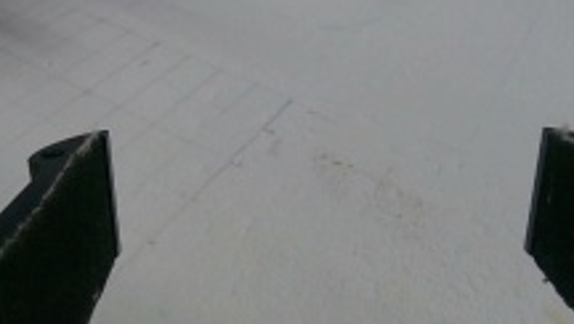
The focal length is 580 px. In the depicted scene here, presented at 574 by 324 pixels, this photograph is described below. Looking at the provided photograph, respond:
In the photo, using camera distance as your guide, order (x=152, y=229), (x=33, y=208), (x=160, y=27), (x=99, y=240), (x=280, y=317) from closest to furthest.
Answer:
(x=33, y=208) < (x=99, y=240) < (x=280, y=317) < (x=152, y=229) < (x=160, y=27)

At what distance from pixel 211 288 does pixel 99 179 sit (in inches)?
3.90

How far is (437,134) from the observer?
24.8 centimetres

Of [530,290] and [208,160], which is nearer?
[530,290]

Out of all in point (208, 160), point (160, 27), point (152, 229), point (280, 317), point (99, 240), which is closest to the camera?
point (99, 240)

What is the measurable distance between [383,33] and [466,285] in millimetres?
155

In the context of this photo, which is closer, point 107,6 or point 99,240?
point 99,240

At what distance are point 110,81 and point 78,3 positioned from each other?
7.6cm

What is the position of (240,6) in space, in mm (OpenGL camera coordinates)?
(-26, 86, -315)

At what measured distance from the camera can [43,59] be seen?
0.270 metres

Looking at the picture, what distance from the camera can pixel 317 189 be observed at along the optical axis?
0.220 m

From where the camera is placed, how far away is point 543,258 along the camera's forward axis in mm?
102

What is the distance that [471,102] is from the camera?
26.6 centimetres

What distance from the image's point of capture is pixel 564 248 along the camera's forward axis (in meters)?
0.095

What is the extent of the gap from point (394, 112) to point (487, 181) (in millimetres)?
51

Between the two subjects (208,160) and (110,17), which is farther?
(110,17)

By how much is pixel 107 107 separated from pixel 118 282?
0.299 ft

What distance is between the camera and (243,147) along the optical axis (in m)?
0.234

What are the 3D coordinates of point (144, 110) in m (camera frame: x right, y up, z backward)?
(-0.062, 0.023, -0.248)

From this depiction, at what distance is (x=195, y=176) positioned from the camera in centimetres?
22.1

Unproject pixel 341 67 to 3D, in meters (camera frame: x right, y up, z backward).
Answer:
(0.026, 0.046, -0.279)

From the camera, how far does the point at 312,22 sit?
1.008 feet
